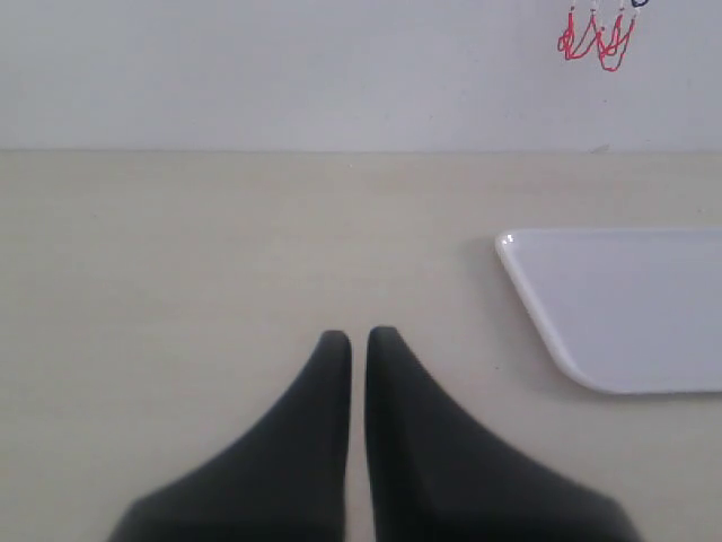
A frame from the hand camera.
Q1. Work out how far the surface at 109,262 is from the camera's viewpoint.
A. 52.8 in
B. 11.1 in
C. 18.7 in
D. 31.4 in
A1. C. 18.7 in

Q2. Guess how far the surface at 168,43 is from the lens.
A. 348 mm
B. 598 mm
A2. B. 598 mm

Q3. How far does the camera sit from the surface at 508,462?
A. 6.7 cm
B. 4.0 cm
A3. A. 6.7 cm

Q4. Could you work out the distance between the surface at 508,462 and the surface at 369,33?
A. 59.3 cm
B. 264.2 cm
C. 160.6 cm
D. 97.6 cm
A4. A. 59.3 cm

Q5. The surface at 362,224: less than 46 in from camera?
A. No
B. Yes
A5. B. Yes

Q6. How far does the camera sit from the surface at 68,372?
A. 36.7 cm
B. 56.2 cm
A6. A. 36.7 cm

